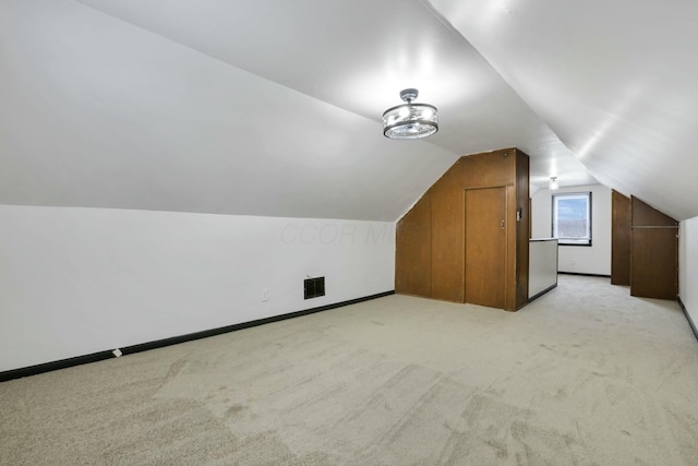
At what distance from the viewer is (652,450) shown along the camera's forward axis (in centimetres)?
159

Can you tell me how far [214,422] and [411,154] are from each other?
3578 mm

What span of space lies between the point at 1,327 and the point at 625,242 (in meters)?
8.70

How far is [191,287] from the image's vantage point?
3.23 meters

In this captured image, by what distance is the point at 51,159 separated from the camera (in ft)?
7.42

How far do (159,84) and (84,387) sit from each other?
2148 millimetres

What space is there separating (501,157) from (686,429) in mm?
3439

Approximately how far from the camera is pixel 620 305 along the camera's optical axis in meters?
4.70

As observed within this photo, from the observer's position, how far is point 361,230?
509 centimetres

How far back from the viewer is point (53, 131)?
2111 mm

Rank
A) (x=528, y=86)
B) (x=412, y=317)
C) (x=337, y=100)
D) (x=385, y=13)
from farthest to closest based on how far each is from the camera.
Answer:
1. (x=412, y=317)
2. (x=337, y=100)
3. (x=528, y=86)
4. (x=385, y=13)

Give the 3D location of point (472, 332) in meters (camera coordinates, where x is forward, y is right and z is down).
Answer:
(3.47, 1.34, 1.08)

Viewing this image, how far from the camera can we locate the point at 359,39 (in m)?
1.91

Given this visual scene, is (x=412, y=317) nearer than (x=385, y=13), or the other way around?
(x=385, y=13)

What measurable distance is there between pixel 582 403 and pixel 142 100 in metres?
3.49

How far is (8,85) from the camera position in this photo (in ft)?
5.90

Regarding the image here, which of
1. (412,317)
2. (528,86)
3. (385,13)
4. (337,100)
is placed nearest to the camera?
(385,13)

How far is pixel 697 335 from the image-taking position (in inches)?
127

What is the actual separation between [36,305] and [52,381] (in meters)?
0.60

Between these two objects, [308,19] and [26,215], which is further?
[26,215]

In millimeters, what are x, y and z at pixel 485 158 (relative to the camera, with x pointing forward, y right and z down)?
(4590, 1965, -1065)

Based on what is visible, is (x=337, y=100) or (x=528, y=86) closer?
(x=528, y=86)

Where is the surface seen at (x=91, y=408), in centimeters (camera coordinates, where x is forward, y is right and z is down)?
(197, -159, 108)
